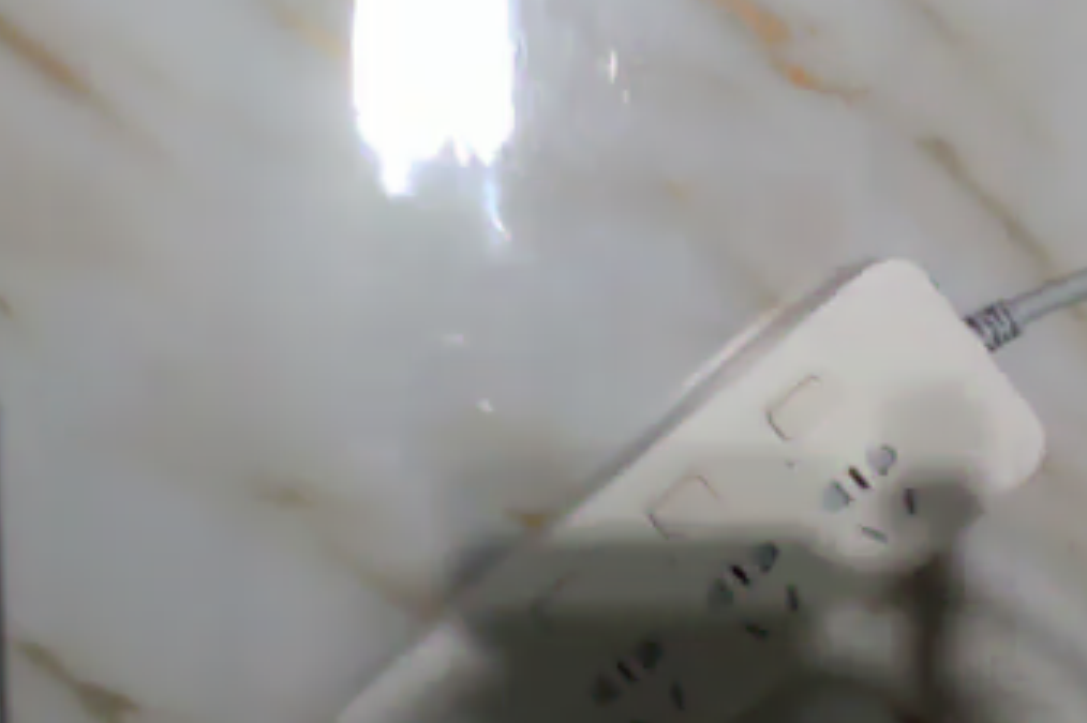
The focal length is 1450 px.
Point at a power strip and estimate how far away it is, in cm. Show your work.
Location: (606, 650)
Endpoints: (608, 480), (776, 683)
Apparent span = √((776 − 608)² + (683 − 480)²) = 264 px
Physical span ≈ 7.5 cm
Distance = focal length × physical span ÷ apparent span = 1450 × 7.5 ÷ 264 = 41.2 cm
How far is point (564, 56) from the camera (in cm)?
40.8
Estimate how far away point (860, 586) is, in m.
0.408
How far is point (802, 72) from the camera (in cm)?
41.3
